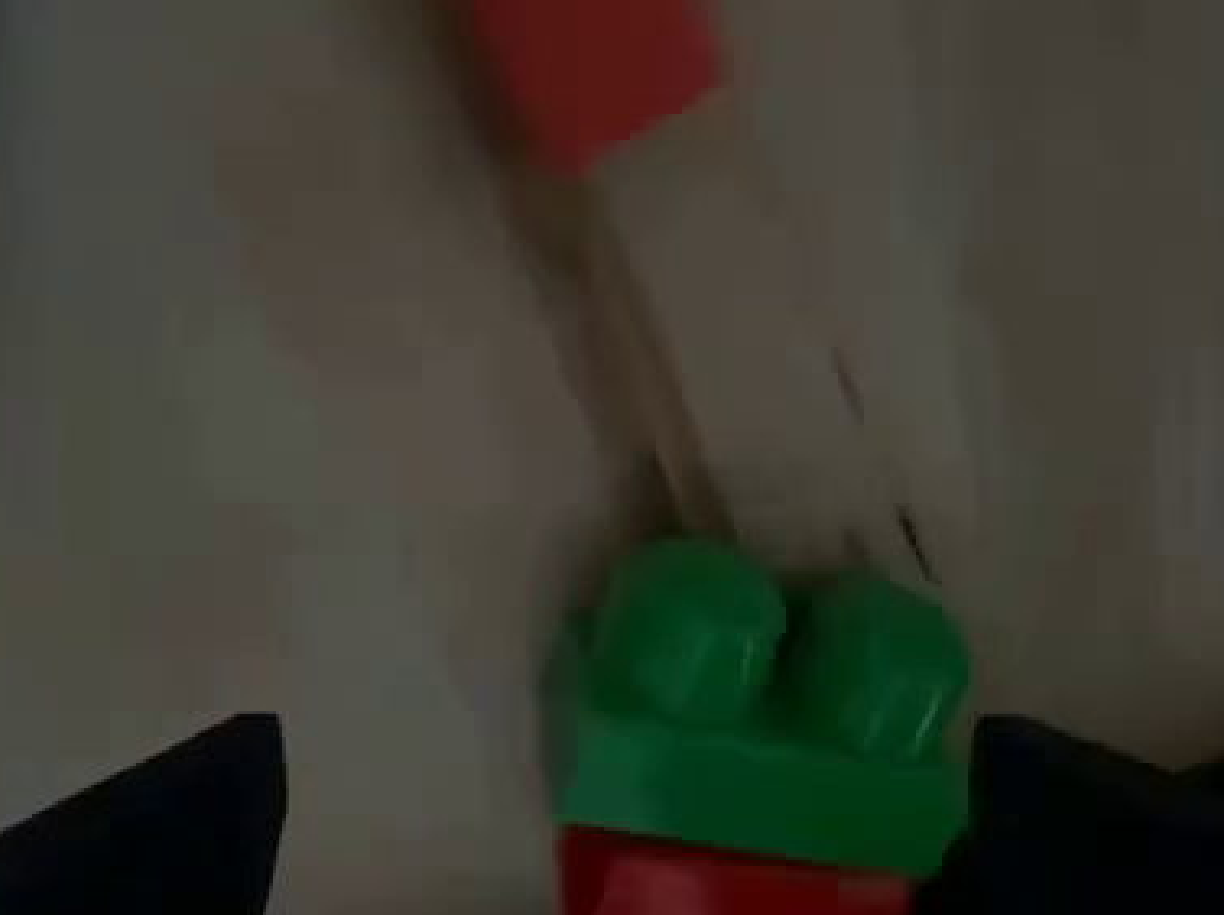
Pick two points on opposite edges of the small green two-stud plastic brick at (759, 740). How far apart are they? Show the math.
Actual size ≈ 3.9 cm
Opposite edges: (742, 848), (784, 592)
Size in the image = √((784 − 742)² + (848 − 592)²) = 259 px
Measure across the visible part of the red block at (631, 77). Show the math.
Actual size ≈ 2.6 cm
Opposite edges: (498, 77), (719, 77)
Size in the image = 719 − 498 = 221 px
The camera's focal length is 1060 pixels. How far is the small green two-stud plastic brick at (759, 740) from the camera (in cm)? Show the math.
Distance = focal length × actual size ÷ size in the image = 1060 × 3.9 ÷ 259 = 16.0 cm
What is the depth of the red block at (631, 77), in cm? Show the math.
Distance = focal length × actual size ÷ size in the image = 1060 × 2.6 ÷ 221 = 12.5 cm
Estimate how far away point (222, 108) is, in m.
0.134
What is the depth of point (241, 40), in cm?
13.1
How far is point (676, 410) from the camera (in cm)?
16.0
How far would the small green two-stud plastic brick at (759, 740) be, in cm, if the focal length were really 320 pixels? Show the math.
Distance = focal length × actual size ÷ size in the image = 320 × 3.9 ÷ 259 = 4.8 cm
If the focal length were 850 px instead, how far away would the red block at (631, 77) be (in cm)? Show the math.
Distance = focal length × actual size ÷ size in the image = 850 × 2.6 ÷ 221 = 10.0 cm
